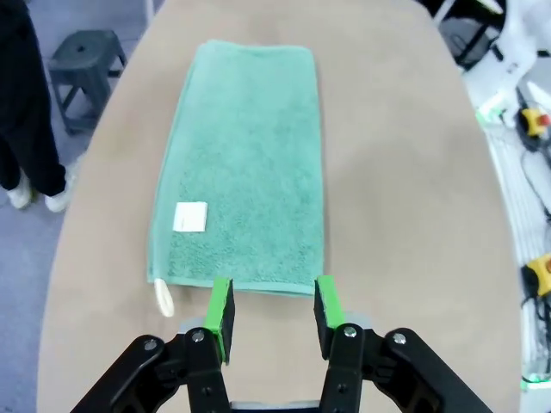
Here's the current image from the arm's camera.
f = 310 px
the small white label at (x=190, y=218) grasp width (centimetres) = 3
